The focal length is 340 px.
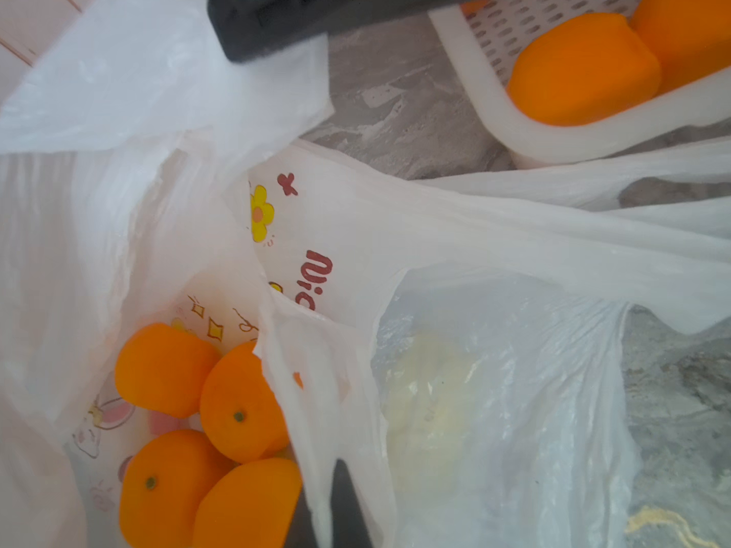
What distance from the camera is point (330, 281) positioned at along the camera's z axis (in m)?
0.204

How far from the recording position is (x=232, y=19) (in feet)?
0.248

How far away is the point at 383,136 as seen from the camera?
29.6cm

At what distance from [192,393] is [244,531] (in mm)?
101

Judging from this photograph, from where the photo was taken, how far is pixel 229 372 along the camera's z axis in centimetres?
21.3

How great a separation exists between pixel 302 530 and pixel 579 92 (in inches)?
8.64

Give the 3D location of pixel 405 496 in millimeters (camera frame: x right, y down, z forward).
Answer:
(24, 132, 218)

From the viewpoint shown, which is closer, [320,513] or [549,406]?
[320,513]

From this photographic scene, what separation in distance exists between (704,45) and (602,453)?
0.200 m

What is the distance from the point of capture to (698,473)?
0.643ft

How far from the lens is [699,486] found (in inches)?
7.67

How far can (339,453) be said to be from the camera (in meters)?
0.091

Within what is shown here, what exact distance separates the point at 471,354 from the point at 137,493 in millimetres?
229

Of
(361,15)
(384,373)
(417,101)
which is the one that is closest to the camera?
(361,15)

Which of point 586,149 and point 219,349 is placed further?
point 219,349

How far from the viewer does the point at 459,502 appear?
210mm

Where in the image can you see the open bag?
[7,297]

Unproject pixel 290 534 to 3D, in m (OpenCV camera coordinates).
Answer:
(-0.015, 0.049, 0.067)
